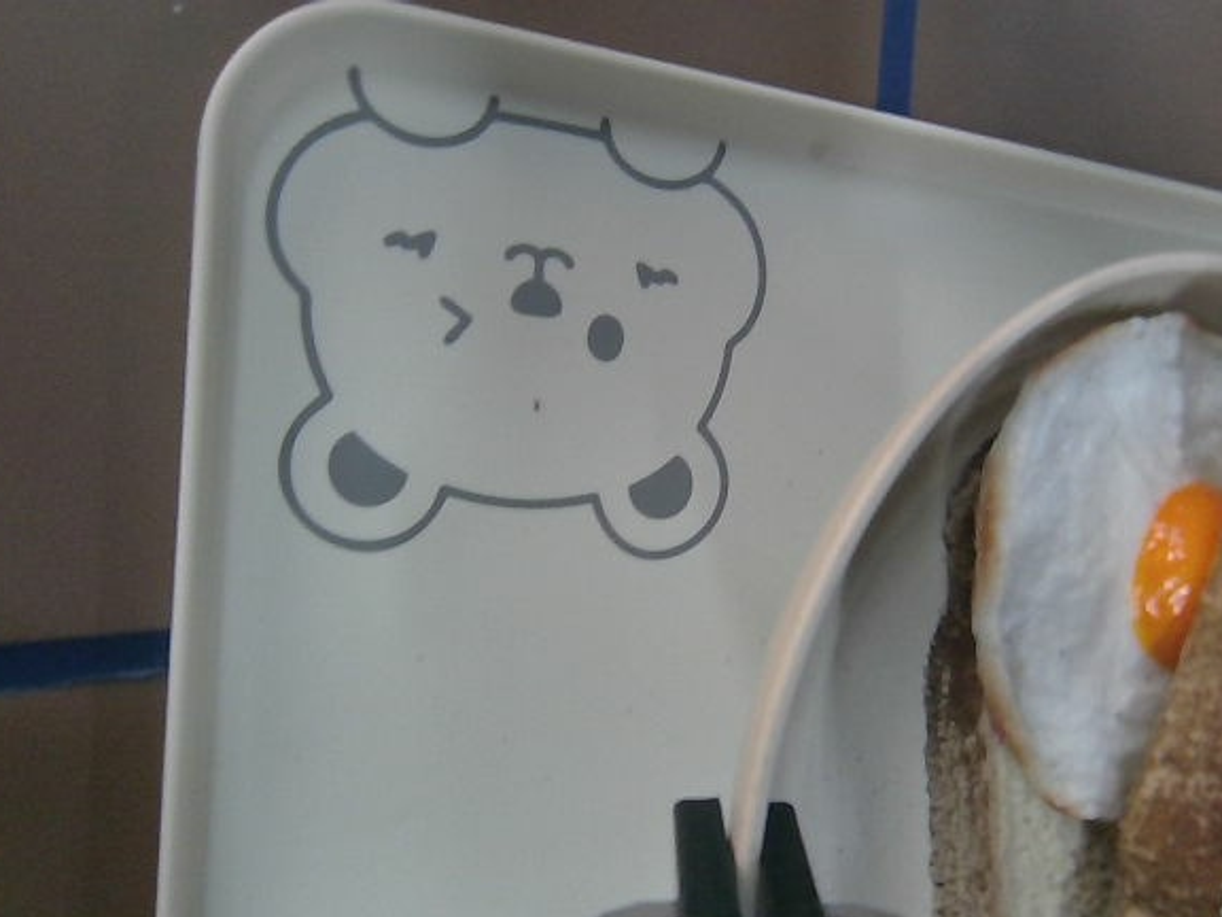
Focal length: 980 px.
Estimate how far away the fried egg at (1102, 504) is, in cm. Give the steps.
Real span ≈ 8.0 cm
Edges: (1014, 751), (1170, 315)
Span in pixels = sqrt((1170 - 1014)^2 + (751 - 315)^2) = 463 px
Depth = focal length * real span / span in pixels = 980 * 8.0 / 463 = 16.9 cm
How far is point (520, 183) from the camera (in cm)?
22.1
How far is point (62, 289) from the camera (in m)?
0.194
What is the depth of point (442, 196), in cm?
21.6
